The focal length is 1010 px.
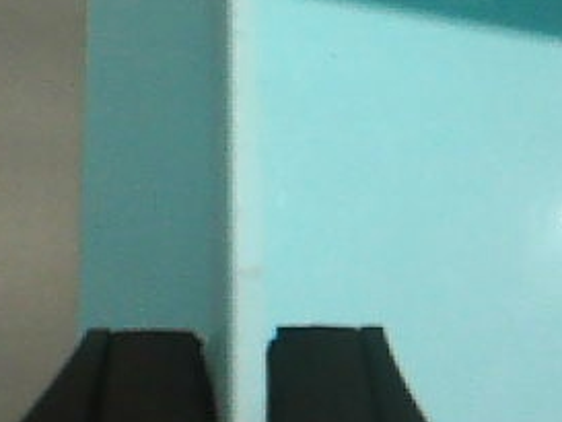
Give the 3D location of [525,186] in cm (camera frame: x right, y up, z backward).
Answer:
(6.0, 0.6, -25.7)

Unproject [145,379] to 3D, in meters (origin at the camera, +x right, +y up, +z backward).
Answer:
(-0.014, -0.017, -0.104)

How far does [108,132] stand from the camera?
19.5 cm

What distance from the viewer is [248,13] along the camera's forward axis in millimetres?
124

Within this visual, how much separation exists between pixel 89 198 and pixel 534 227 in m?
0.111

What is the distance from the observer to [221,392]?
10.5cm

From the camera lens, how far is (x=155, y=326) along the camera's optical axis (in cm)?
14.3

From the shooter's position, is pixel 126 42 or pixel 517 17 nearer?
pixel 126 42

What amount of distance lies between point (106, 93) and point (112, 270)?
40 millimetres

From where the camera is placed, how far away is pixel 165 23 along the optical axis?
0.156m

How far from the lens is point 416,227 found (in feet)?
0.773

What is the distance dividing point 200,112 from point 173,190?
0.015 metres

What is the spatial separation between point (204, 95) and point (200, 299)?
27 millimetres

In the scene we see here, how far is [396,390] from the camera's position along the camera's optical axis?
104mm

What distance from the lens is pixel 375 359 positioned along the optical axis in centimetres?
10.9

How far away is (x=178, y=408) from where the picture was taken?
10.0 centimetres

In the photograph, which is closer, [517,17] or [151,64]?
[151,64]

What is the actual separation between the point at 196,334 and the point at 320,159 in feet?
0.384

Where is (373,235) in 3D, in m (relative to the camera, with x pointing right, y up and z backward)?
(0.021, -0.005, -0.231)

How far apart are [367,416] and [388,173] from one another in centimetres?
14.0
